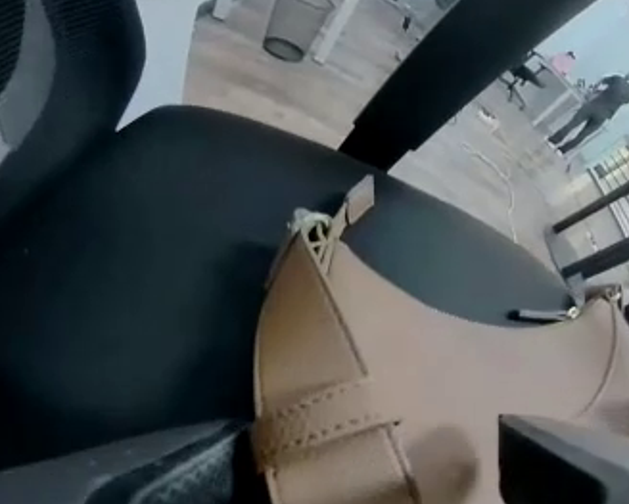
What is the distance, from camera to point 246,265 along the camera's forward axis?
0.154m

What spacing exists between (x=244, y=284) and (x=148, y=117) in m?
0.157

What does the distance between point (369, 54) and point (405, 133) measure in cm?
173.7

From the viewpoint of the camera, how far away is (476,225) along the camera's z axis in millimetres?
211

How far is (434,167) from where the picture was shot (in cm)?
117.9

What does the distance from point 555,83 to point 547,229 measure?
2.980 metres

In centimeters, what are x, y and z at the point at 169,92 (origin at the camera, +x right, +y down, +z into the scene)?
(-32.5, -34.5, 58.7)

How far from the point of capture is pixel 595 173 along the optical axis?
3177 mm

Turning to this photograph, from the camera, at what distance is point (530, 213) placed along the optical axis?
144.7 centimetres

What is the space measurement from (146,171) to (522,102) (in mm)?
4554

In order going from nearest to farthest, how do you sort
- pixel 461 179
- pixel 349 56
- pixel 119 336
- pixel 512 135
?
pixel 119 336 → pixel 461 179 → pixel 349 56 → pixel 512 135

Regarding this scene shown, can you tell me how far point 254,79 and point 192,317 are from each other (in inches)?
42.86

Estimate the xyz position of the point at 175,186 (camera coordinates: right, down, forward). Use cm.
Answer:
(-8.4, -3.9, 17.1)

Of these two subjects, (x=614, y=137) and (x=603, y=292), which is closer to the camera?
(x=603, y=292)

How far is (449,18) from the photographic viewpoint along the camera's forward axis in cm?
14.4

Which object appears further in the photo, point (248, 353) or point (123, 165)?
point (123, 165)

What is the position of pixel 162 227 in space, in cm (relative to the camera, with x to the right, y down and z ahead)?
(-8.4, -1.4, 15.6)

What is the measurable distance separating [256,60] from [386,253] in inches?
47.13

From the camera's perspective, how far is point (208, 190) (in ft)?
0.571

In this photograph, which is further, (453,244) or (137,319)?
(453,244)

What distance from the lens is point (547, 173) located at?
209.9cm

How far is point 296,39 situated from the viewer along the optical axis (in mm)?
1074

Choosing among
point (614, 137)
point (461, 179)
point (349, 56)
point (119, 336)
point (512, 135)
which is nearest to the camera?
point (119, 336)
